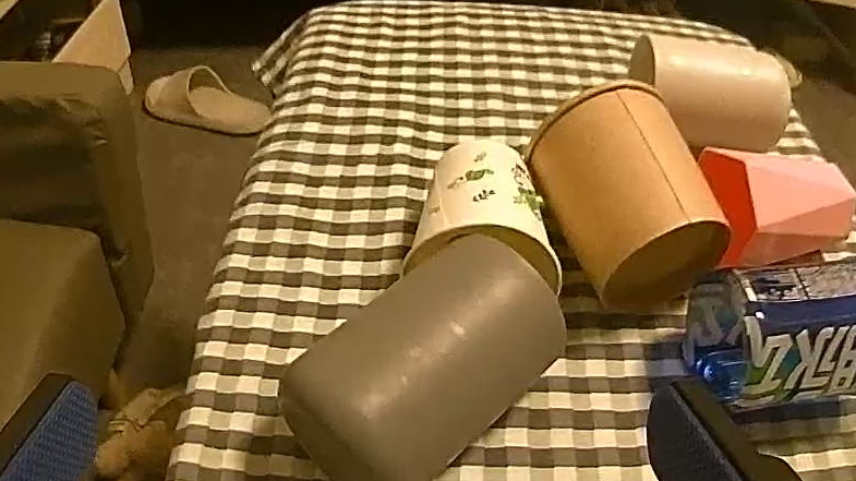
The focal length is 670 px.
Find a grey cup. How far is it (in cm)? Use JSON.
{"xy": [423, 384], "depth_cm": 23.1}
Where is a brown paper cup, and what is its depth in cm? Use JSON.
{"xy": [625, 193], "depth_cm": 28.9}
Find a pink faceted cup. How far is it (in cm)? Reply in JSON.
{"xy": [778, 204], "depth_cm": 29.6}
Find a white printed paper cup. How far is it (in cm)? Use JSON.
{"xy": [483, 209], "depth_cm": 28.2}
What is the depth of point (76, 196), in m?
0.66
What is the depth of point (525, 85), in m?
0.47
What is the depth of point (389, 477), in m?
0.22
